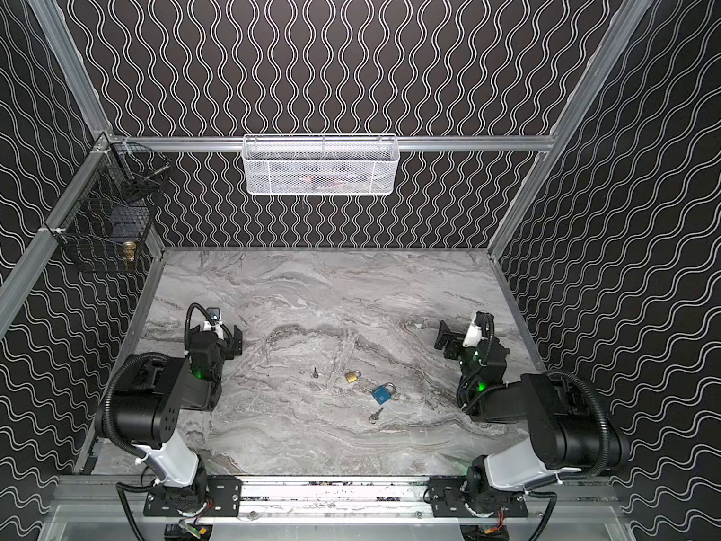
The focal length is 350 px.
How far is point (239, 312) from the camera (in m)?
1.063
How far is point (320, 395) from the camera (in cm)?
90.6
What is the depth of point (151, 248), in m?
1.225
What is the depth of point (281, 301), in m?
1.089
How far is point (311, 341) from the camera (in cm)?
100.3
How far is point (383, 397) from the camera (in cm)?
88.7
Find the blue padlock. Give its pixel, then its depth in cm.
(383, 394), 89.9 cm
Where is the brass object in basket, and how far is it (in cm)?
(128, 245), 82.6 cm
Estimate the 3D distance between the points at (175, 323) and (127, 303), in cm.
17.4
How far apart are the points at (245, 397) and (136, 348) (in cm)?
36.0
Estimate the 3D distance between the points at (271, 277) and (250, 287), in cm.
7.7
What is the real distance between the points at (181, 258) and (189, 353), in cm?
55.6
